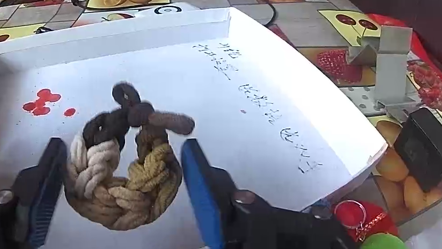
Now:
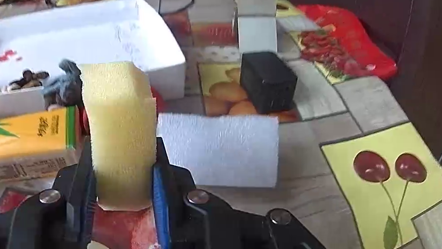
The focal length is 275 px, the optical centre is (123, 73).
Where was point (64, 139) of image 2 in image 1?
out of view
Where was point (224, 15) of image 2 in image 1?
[326, 37]
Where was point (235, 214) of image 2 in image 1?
on the gripper
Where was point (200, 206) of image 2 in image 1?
on the gripper
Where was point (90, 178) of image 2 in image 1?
on the gripper
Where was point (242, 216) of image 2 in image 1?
on the gripper
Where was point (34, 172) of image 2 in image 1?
out of view
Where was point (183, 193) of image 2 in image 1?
on the gripper
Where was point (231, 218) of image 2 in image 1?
on the gripper
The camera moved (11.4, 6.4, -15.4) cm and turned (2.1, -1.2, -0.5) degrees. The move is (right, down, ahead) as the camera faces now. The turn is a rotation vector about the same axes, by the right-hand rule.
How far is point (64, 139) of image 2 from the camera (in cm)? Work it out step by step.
Same point in image 1: out of view, so can't triangulate
Depth ≈ 17.6 cm
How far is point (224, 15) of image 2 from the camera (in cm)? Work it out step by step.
Same point in image 1: (326, 37)
Lens distortion: too large to triangulate
Depth ≈ 46.6 cm
